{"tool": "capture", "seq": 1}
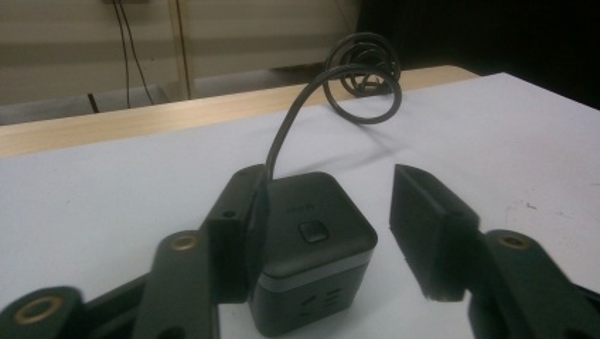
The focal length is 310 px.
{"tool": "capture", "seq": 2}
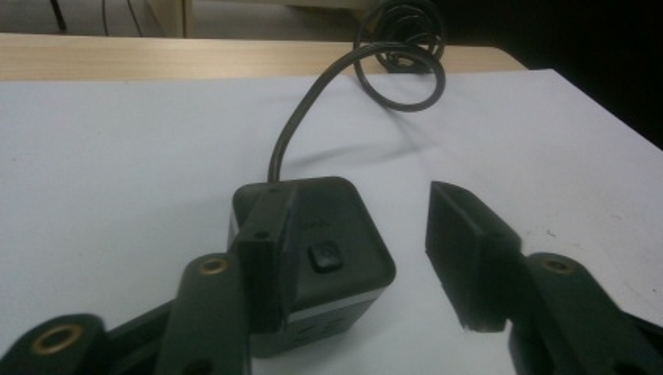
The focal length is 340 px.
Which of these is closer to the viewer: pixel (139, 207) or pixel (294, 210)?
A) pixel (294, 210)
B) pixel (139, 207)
A
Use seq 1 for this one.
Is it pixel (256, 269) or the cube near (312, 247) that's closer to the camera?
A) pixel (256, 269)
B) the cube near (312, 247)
A
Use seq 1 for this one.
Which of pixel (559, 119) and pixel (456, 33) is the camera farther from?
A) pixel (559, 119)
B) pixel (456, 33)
B
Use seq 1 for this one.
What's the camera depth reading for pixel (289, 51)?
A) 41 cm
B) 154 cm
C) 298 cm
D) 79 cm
B
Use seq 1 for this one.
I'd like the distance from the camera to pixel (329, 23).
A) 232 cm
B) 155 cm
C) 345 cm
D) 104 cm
B
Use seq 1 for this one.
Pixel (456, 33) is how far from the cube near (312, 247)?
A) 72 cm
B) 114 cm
B
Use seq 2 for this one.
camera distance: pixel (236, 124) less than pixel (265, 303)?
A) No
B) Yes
A
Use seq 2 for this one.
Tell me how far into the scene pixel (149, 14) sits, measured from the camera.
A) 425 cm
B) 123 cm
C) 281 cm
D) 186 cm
B
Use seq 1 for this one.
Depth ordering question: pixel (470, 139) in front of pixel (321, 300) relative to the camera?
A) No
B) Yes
A
